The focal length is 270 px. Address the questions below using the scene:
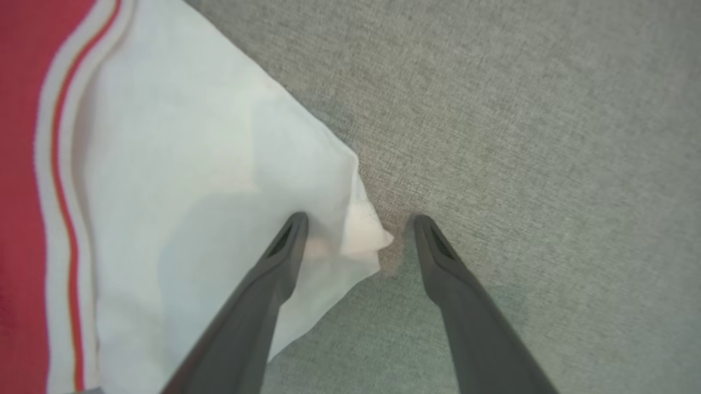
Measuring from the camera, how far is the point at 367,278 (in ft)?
0.348

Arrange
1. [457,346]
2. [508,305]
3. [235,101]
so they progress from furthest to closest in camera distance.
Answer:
[508,305] > [235,101] > [457,346]

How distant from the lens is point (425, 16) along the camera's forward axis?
9.7 centimetres

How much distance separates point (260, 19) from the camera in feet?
0.299

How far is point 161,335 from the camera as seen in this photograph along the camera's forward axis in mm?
103

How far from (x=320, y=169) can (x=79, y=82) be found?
88 mm

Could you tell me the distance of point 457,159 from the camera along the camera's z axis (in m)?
0.103

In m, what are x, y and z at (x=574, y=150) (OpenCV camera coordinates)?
(0.094, -0.019, 0.109)

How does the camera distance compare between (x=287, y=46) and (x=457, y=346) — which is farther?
(x=287, y=46)

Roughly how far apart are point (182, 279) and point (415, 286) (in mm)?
90

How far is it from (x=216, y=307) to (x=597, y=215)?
164 mm

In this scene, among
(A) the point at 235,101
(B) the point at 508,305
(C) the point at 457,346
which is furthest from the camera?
(B) the point at 508,305

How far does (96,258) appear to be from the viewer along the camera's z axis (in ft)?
0.315

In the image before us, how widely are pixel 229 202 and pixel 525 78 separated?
0.403ft

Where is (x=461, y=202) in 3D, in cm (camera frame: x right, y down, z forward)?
(4.4, 0.2, 10.6)

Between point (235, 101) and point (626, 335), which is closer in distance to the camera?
point (235, 101)

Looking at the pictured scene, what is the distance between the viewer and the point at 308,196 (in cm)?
9.9

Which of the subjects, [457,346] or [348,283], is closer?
[457,346]

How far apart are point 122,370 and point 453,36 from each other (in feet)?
0.610

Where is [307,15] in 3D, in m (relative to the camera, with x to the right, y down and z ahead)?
(-0.015, -0.063, 0.092)

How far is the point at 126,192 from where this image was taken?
93mm

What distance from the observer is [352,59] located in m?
0.095

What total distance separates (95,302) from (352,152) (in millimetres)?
114
